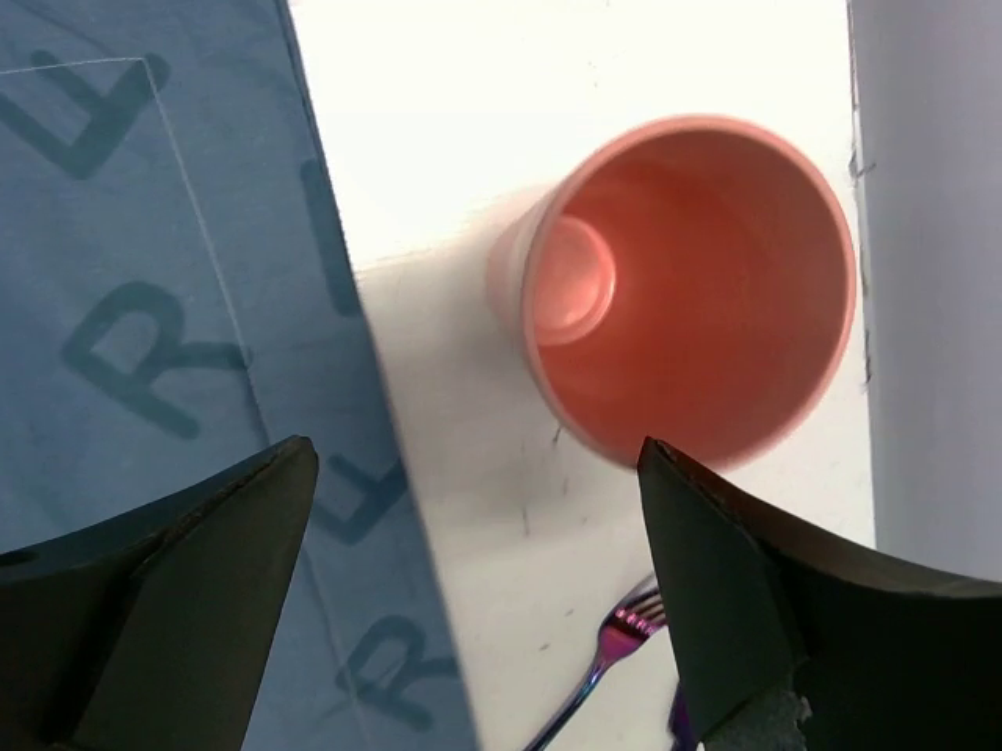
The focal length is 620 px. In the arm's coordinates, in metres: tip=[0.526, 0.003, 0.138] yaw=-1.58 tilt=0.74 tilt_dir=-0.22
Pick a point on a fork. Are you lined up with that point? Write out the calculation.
Fork: at (634, 617)
Where the gripper would land if lowered straight down: (435, 375)
Gap right in the image ~ 0.099 m
Gap up in the image ~ -0.128 m
Image right, in the arm's axes = (cos(yaw), sin(yaw)) = (cos(-1.58), sin(-1.58)) = (-0.009, -1.000)
Image up, in the arm's axes = (-sin(yaw), cos(yaw)) = (1.000, -0.009)
Move = gap right * image right + gap up * image up = 0.099 * (-0.009, -1.000) + (-0.128) * (1.000, -0.009) = (-0.129, -0.098) m
Target = tip + move = (0.526, 0.003) + (-0.129, -0.098) = (0.397, -0.095) m
Distance to move = sqrt((-0.129)**2 + (-0.098)**2) = 0.162 m
Lined up (within 0.02 m)? 0.162 >= 0.02, so no
